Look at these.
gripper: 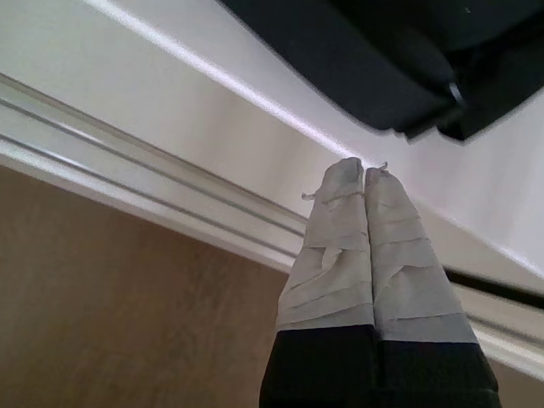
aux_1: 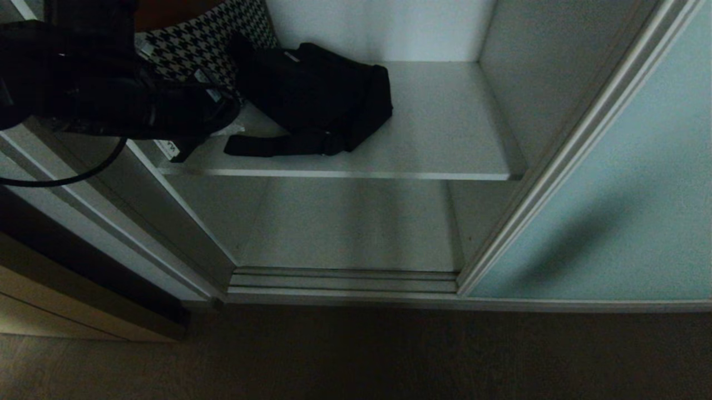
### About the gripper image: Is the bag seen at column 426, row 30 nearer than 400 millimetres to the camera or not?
Yes

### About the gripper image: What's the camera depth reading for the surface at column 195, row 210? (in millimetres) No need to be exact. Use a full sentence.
From where the picture was taken, the surface at column 195, row 210 is about 737 millimetres away.

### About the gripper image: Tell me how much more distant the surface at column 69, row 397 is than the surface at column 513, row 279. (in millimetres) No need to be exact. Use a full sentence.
The range offset of the surface at column 69, row 397 beyond the surface at column 513, row 279 is 154 millimetres.

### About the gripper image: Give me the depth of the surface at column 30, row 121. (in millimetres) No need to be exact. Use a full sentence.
From where the picture was taken, the surface at column 30, row 121 is about 612 millimetres away.

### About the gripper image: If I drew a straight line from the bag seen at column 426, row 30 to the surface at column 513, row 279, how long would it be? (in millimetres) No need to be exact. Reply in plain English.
Straight-line distance, the bag seen at column 426, row 30 to the surface at column 513, row 279: 452 millimetres.

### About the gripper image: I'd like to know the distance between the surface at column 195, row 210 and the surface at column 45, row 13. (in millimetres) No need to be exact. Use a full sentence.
The surface at column 45, row 13 lies at a distance from the surface at column 195, row 210 of about 335 millimetres.

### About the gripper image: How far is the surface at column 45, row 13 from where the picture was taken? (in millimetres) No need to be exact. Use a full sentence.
The depth at the surface at column 45, row 13 is 601 millimetres.

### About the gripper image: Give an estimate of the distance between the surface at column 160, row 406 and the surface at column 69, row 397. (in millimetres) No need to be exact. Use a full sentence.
The estimated distance from the surface at column 69, row 397 to the surface at column 160, row 406 is 152 millimetres.

